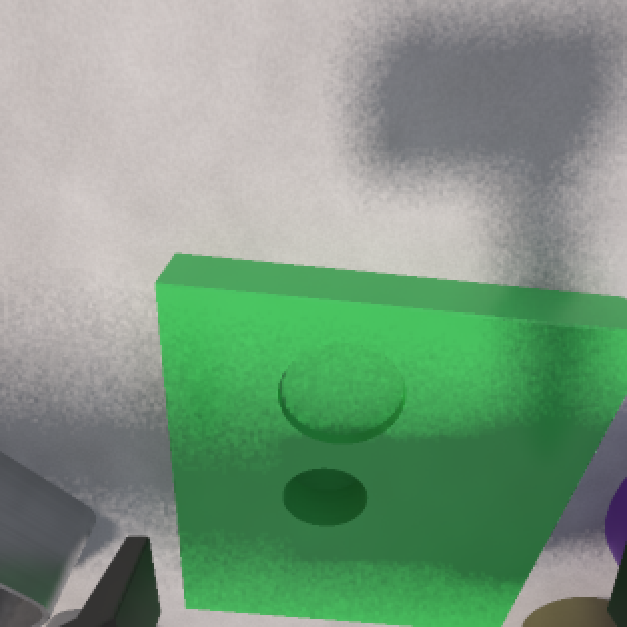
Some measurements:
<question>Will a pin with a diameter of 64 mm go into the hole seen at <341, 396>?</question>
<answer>no</answer>
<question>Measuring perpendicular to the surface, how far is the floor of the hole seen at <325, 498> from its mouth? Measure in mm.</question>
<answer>13</answer>
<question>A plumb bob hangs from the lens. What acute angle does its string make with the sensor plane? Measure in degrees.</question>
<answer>62</answer>
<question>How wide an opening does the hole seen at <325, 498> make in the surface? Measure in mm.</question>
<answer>23</answer>
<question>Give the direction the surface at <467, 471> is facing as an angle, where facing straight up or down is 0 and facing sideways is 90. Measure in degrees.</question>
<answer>0</answer>
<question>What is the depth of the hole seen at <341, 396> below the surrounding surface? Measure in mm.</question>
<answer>3</answer>
